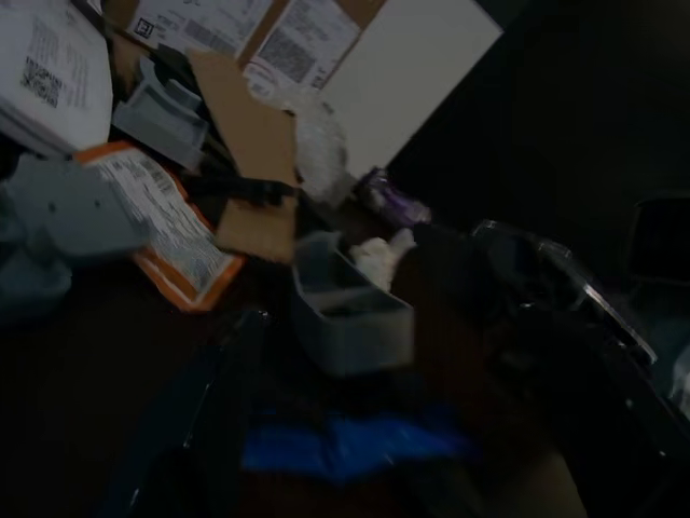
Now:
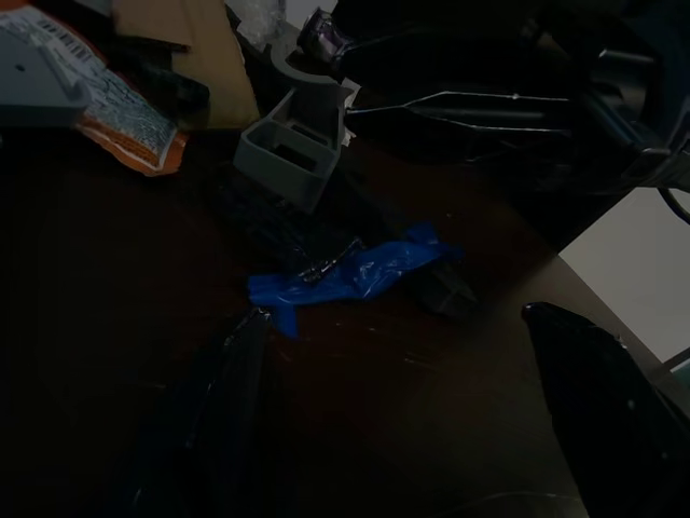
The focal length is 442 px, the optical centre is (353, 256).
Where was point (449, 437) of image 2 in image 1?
out of view
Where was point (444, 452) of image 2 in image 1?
out of view
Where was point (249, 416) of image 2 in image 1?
on the gripper
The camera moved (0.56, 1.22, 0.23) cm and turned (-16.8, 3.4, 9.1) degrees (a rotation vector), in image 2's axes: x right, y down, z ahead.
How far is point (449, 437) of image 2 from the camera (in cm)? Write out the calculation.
In image 1: out of view, so can't triangulate
Estimated depth ≈ 19.3 cm
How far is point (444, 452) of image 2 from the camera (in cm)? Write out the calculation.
In image 1: out of view, so can't triangulate
Estimated depth ≈ 18.5 cm
